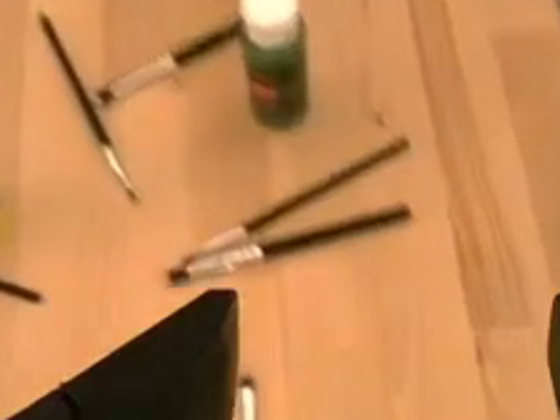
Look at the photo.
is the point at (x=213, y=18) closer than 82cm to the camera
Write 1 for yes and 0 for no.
1
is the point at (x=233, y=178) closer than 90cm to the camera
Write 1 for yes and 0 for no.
1
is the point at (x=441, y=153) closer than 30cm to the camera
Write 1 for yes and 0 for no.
0
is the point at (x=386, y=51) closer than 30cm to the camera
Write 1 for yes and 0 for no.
0
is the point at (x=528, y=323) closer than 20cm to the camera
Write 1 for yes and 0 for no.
0
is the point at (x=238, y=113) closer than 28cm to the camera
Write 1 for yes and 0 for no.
0
